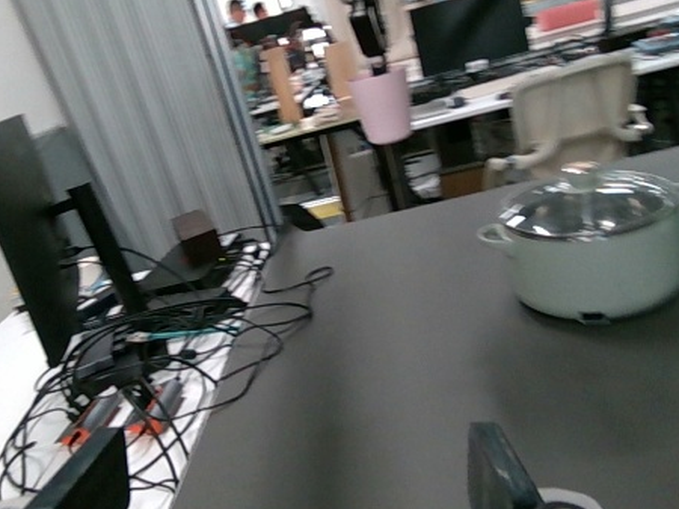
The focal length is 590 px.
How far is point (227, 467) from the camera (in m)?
0.73
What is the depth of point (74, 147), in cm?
258.8
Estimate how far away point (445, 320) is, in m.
0.91
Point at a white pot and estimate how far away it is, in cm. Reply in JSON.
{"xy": [592, 240], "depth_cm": 73.4}
